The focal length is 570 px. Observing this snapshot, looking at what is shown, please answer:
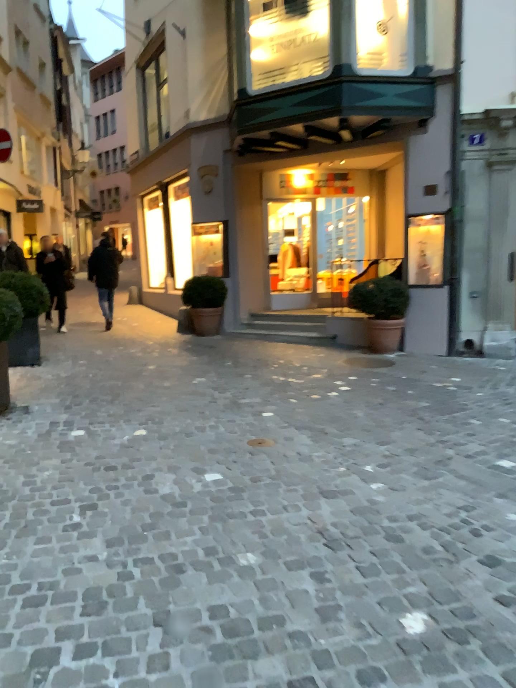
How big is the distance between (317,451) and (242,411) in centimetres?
115

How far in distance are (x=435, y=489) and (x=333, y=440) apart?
3.31 feet

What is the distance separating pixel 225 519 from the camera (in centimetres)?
286

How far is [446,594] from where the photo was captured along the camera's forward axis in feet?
7.29

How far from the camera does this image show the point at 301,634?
1979 mm

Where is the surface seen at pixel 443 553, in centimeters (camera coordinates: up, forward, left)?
(-95, 252, -82)

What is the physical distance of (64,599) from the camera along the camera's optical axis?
219cm

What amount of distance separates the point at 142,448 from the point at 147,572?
158cm

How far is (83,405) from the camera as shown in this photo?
499 centimetres

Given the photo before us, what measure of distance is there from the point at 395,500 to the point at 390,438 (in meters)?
1.10

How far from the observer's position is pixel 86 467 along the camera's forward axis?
140 inches

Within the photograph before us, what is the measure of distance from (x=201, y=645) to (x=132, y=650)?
0.23 m

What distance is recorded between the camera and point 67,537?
2658 millimetres

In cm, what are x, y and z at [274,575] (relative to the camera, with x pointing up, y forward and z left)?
(-98, 235, -7)

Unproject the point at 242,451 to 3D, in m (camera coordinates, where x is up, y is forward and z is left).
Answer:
(-0.78, 3.88, 0.10)

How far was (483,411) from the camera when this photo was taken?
479cm

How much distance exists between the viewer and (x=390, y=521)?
9.29ft
